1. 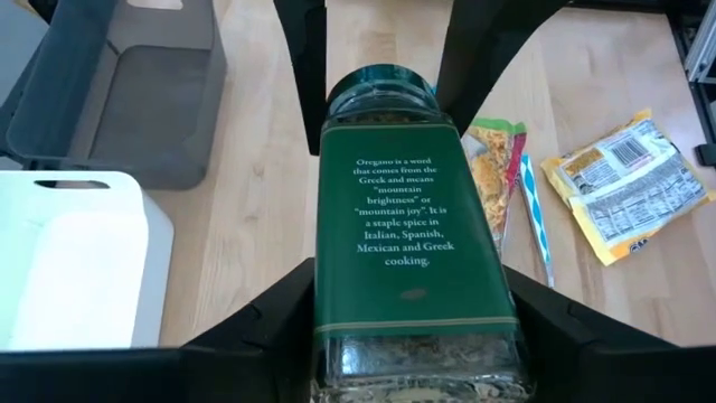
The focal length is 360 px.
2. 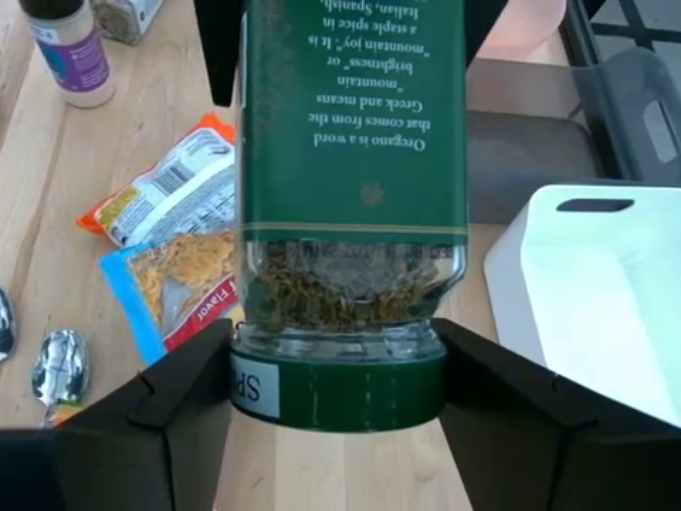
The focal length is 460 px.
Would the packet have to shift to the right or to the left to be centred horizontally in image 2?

right

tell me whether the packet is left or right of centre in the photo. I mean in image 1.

right

